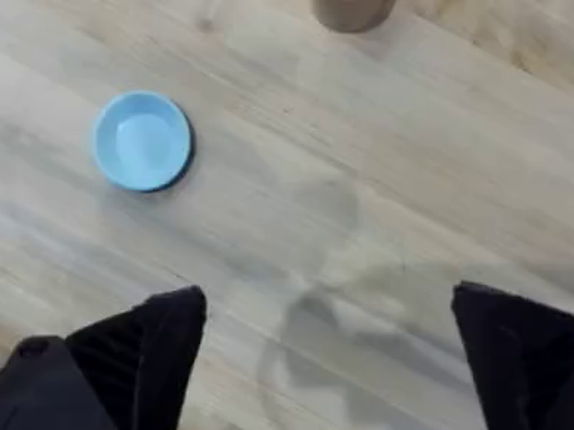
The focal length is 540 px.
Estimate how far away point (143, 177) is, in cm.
43.4
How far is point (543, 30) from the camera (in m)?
0.425
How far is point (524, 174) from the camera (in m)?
0.427
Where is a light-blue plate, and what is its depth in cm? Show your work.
Pixel: (143, 143)
Endpoints: (143, 91), (143, 190)
Size in the image = 190 - 91 = 99 px
Actual size ~ 7.9 cm
Depth = focal length * actual size / size in the image = 540 * 7.9 / 99 = 43.1 cm
